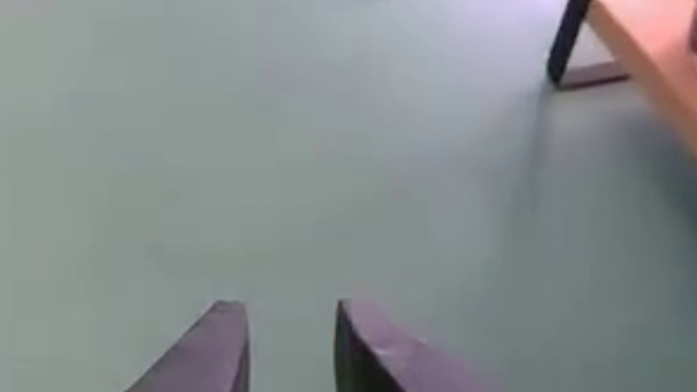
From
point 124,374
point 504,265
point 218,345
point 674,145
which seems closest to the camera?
point 218,345

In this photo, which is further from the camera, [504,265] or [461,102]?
[461,102]

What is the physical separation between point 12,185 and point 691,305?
0.806ft

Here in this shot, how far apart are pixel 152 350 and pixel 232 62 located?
5.58 inches

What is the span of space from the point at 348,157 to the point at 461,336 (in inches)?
3.34

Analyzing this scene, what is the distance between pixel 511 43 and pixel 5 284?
0.236 metres

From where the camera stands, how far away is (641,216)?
0.296 metres

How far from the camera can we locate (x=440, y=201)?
0.958 ft

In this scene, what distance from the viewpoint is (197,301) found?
0.255m

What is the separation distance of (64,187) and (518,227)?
169mm

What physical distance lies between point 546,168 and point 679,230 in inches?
1.98

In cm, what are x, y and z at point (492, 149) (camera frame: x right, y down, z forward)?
(5.5, -1.8, 31.1)

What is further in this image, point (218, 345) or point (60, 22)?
point (60, 22)

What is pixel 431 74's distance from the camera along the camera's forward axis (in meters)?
0.336

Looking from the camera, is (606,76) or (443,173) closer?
(443,173)

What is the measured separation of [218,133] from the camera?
304 millimetres

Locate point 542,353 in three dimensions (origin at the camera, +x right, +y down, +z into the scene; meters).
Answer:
(0.061, 0.051, 0.255)

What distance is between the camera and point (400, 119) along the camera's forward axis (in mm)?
317

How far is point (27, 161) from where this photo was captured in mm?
287

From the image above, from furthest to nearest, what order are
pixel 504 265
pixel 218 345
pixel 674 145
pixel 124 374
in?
pixel 674 145 → pixel 504 265 → pixel 124 374 → pixel 218 345

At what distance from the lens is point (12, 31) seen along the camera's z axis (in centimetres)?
33.5

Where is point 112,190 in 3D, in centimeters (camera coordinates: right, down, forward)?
(-9.0, -0.2, 28.1)

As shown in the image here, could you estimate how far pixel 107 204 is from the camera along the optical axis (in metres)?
0.277
